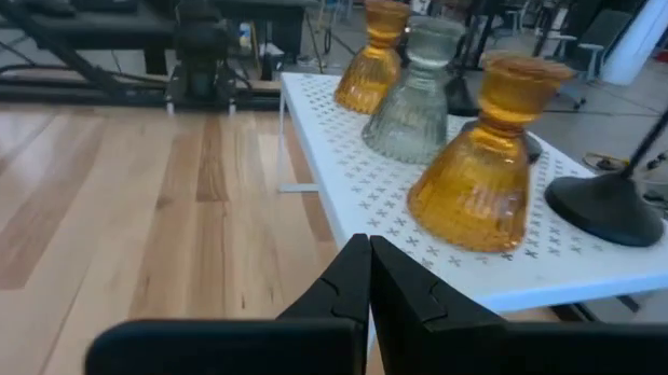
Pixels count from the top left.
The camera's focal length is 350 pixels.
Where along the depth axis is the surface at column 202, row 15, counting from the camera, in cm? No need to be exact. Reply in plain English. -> From where the picture was taken, the surface at column 202, row 15 is about 58 cm away.
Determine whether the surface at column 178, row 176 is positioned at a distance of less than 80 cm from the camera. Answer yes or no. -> yes
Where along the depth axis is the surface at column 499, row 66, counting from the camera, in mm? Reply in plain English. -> The camera sees the surface at column 499, row 66 at a depth of 161 mm.
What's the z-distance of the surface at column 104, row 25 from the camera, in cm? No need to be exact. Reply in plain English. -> From the lens, the surface at column 104, row 25 is about 81 cm away.
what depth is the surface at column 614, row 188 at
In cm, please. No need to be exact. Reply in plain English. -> The surface at column 614, row 188 appears at a camera distance of 21 cm.
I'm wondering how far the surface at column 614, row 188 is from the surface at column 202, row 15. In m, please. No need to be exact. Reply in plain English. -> The distance from the surface at column 202, row 15 to the surface at column 614, row 188 is 0.61 m.
